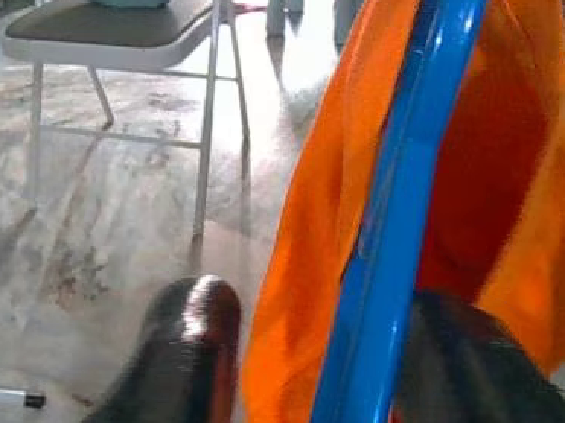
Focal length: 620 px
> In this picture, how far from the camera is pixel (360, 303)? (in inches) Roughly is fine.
The depth is 3 in.
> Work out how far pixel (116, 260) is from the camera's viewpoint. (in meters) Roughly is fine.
About 1.29 m from the camera.
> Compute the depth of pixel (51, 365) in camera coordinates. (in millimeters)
Somewhere near 1064 mm.
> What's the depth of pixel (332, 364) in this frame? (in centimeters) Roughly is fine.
I'd say 10 cm.
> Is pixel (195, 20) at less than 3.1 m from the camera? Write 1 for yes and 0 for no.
1
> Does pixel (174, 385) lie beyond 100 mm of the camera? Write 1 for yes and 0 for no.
0
